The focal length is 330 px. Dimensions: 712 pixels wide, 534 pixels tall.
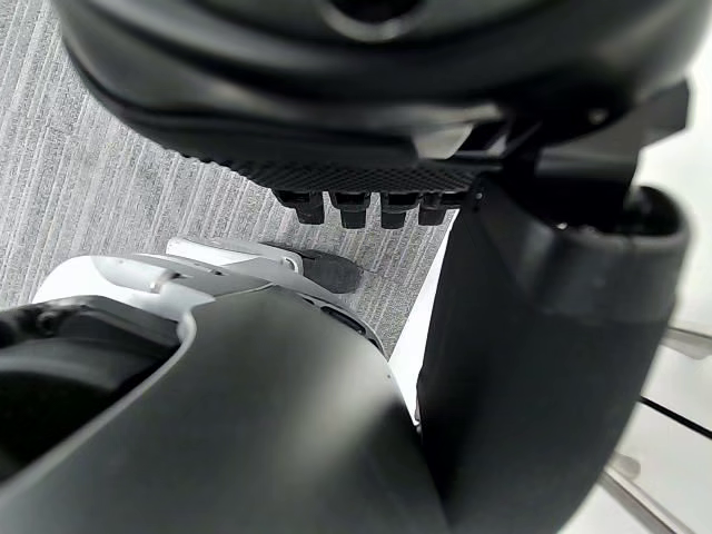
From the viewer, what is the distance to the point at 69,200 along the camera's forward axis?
1.890ft

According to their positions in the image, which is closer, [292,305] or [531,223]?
[531,223]

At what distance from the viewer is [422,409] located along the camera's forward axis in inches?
2.95

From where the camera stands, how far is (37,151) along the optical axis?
21.89 inches

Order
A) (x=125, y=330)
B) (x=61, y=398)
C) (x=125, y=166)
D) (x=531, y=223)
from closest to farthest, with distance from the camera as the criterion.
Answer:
(x=531, y=223), (x=61, y=398), (x=125, y=330), (x=125, y=166)

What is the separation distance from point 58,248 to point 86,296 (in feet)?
2.269

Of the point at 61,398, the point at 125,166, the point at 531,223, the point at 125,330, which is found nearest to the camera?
the point at 531,223

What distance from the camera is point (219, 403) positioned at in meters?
0.061

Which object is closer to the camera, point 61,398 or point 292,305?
point 61,398

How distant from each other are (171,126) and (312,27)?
0.098 ft

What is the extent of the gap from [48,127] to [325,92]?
78.2 centimetres

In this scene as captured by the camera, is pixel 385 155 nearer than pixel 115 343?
Yes

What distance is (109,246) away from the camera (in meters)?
0.596

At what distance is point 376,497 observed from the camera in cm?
5.9

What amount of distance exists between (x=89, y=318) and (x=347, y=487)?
0.085 meters

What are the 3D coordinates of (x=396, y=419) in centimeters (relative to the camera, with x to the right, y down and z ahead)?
(0.6, 3.1, 7.6)

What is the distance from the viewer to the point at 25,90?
53.2cm

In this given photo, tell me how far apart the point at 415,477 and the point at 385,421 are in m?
0.012

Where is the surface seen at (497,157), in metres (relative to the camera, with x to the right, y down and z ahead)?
(0.023, -0.023, 0.060)

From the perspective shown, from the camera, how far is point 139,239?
59.7 cm

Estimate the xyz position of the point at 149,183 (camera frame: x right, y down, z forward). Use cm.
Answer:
(-39.4, -18.1, 58.1)

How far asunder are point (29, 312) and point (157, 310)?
33 mm

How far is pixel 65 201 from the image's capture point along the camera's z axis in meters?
0.576
